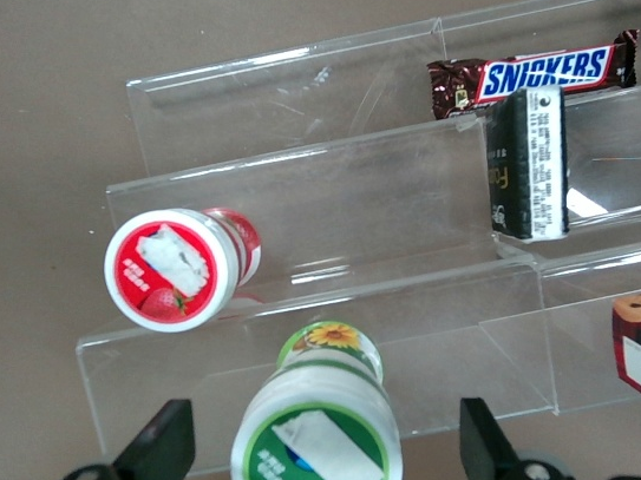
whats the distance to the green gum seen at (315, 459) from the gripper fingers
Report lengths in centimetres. approx. 2.0 cm
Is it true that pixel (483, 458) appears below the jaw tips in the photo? yes
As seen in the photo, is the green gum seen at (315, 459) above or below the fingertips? below
